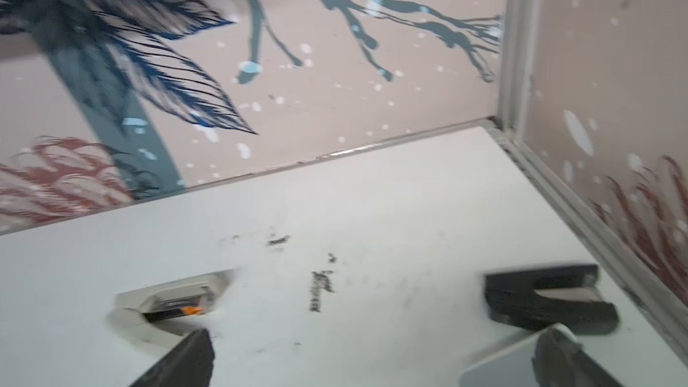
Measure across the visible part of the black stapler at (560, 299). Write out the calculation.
Actual size ≈ 9.8 cm
Edges: (484, 299), (603, 299)
Apparent size = 603 − 484 = 119 px
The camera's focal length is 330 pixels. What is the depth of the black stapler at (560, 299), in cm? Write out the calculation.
Depth = focal length × actual size / apparent size = 330 × 9.8 / 119 = 27.2 cm
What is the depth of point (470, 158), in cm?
49.1
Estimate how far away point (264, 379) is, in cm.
28.9
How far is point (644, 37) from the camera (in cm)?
31.3
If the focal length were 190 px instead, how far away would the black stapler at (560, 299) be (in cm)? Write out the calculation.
Depth = focal length × actual size / apparent size = 190 × 9.8 / 119 = 15.6 cm
